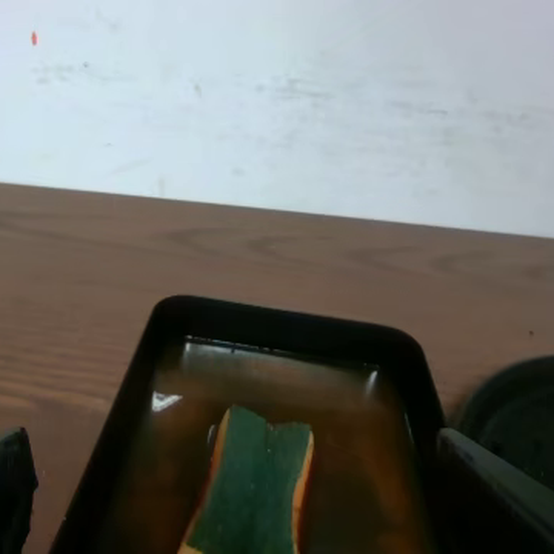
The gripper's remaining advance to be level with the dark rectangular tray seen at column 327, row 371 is 23 cm.
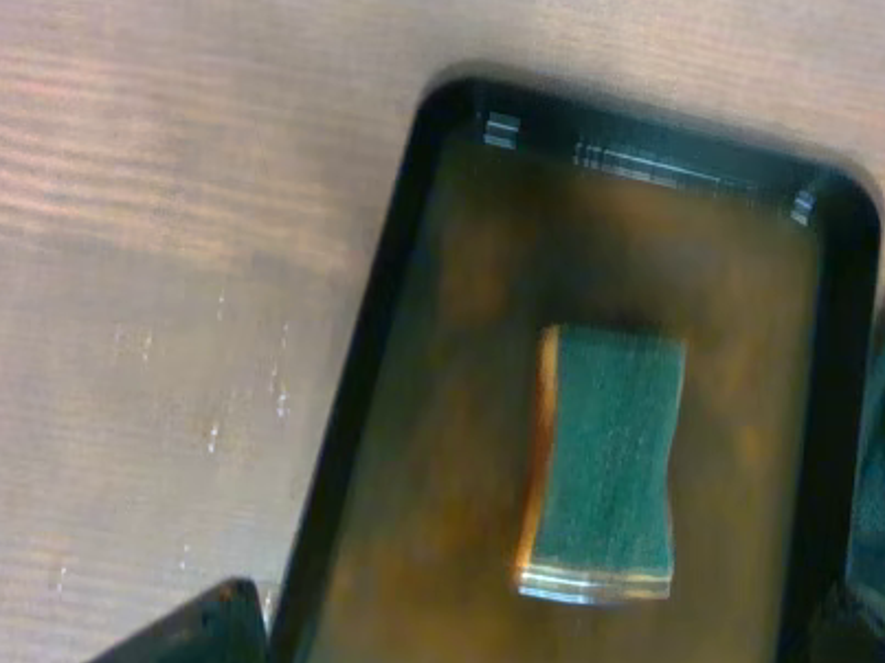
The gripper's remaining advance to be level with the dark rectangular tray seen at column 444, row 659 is 12 cm.
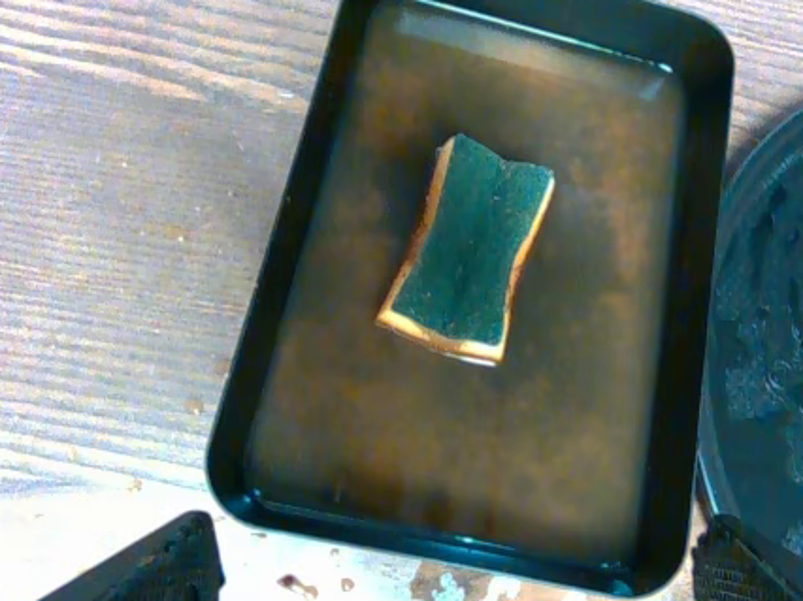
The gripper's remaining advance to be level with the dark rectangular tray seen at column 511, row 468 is 15 cm.
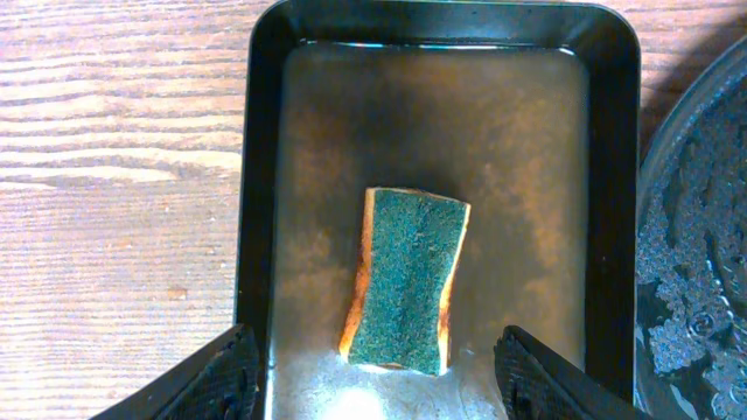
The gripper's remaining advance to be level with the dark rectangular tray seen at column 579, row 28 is 14 cm.
